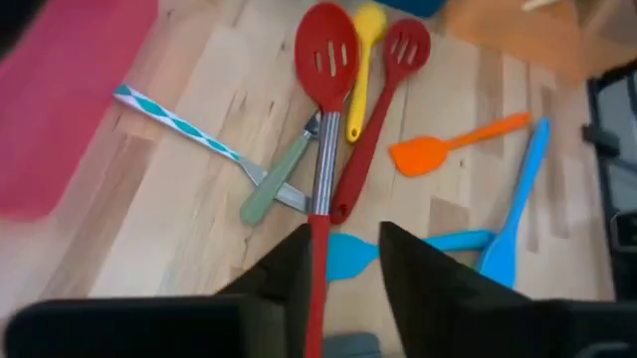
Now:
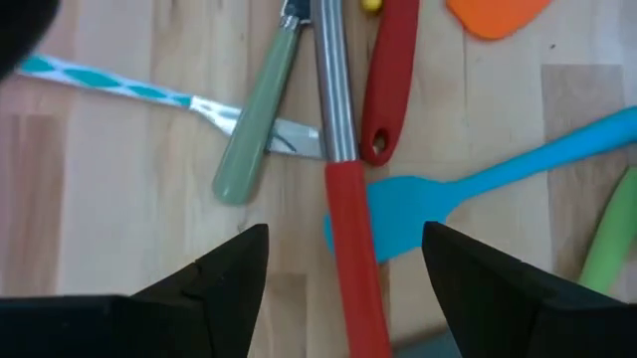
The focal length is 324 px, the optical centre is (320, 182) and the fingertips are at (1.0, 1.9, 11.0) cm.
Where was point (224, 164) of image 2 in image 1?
[249, 200]
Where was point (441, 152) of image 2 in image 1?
[371, 227]
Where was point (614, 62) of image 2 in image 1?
[466, 206]
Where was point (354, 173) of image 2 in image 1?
[325, 224]
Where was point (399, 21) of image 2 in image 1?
[364, 153]
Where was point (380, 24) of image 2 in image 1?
[353, 150]
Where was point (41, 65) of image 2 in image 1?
[157, 110]
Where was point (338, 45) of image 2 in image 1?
[332, 152]
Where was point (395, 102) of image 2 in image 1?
[353, 193]
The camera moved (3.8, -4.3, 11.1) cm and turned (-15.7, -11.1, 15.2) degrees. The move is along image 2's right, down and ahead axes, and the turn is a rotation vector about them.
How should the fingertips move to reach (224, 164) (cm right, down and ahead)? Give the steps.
Match in image 1: (249, 200)
Lens distortion: small
Without the rotation = (249, 200) rotated by (15.7, 11.1, -15.2) degrees = (307, 121)
Disparity in x = 307 - 224 = 83 px
Pixels from centre = 307 - 320 = -13 px
Depth = (focal length * move right - pixels from centre * move ahead) / disparity = (324 * 3.8 - (-13) * 11.1) / 83 = (1231.2 - (-144.3)) / 83 = 1375.5 / 83 = 16.6 cm
Right of the camera = (x - centre x) * depth / focal length = (224 - 320) * 16.6 / 324 = -4.9 cm
Down from the camera = (y - centre y) * depth / focal length = (164 - 182) * 16.6 / 324 = -0.9 cm
Offset = (right, down, depth) - fingertips = (-4.9, -0.9, 16.6) - (1.0, 1.9, 11.0) = (-5.9, -2.8, 5.6) cm
If I closed now, would that point be between the fingertips? no
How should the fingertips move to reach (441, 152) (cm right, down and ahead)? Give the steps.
Match in image 1: (371, 227)
Lens distortion: small
Without the rotation = (371, 227) rotated by (15.7, 11.1, -15.2) degrees = (437, 114)
Disparity in y = 114 - 152 = -38 px
Pixels from centre = 114 - 182 = -68 px
Depth = (focal length * move down - pixels from centre * move ahead) / disparity = (324 * (-4.3) - (-68) * 11.1) / (-38) = (-1393.2 - (-754.8)) / (-38) = -638.4 / (-38) = 16.8 cm
Right of the camera = (x - centre x) * depth / focal length = (441 - 320) * 16.8 / 324 = 6.3 cm
Down from the camera = (y - centre y) * depth / focal length = (152 - 182) * 16.8 / 324 = -1.6 cm
Offset = (right, down, depth) - fingertips = (6.3, -1.6, 16.8) - (1.0, 1.9, 11.0) = (5.3, -3.5, 5.8) cm
If I closed now, would that point be between the fingertips? no
